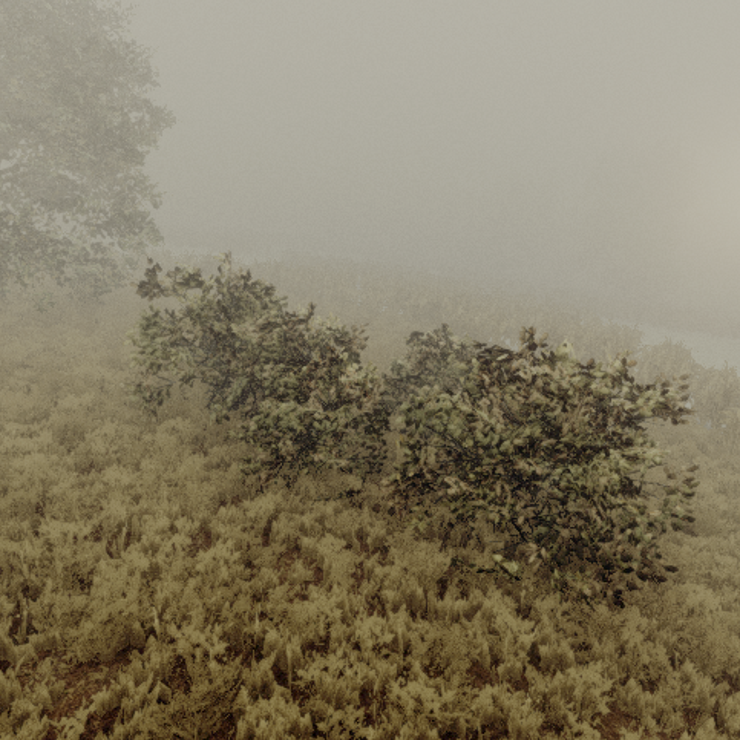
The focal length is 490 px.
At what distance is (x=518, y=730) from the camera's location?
5.15 m

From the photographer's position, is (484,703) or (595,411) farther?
(595,411)

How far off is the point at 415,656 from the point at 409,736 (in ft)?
2.64

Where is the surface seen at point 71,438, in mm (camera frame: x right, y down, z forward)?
(-5471, 1210, 9697)

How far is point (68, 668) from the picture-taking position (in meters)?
5.62

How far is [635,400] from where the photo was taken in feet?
23.7

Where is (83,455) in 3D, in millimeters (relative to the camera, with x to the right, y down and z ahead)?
(-4969, 1441, 9199)

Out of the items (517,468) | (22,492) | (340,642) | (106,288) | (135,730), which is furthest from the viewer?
(106,288)

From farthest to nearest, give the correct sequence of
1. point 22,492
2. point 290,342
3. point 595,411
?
point 290,342 → point 595,411 → point 22,492

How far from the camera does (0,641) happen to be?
5587 mm

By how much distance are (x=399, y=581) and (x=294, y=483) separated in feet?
10.1

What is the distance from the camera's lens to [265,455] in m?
9.58

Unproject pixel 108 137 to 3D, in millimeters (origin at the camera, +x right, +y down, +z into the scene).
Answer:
(-8004, -7224, 15142)

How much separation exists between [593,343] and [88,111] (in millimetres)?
20672

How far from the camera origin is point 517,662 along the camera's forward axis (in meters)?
5.86

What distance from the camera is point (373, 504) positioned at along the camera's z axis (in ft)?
28.5

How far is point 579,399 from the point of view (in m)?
6.57

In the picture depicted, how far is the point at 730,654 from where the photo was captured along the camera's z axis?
6308 mm

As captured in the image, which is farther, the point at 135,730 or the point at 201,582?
the point at 201,582

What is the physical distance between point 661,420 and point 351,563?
39.3ft

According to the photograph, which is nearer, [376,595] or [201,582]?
[201,582]

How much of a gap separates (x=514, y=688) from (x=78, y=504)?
620 centimetres
